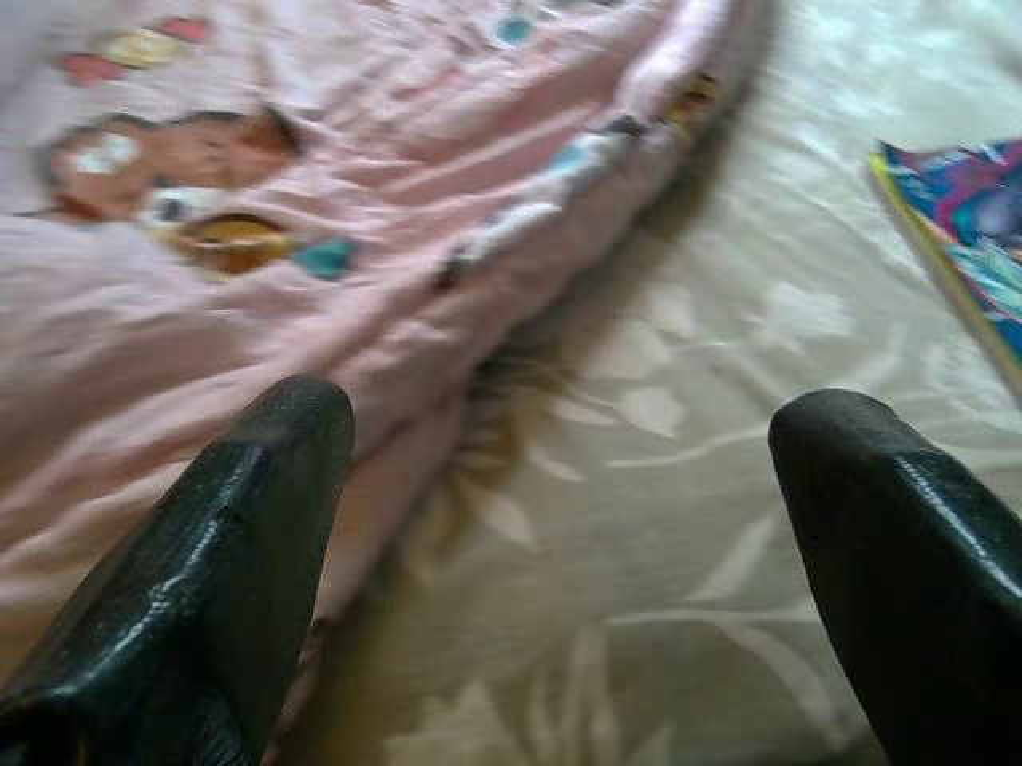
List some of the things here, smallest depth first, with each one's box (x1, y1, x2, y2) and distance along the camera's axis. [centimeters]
1. colorful book: [872, 140, 1022, 397]; 36.3 cm
2. pink blanket: [0, 0, 759, 678]; 40.4 cm

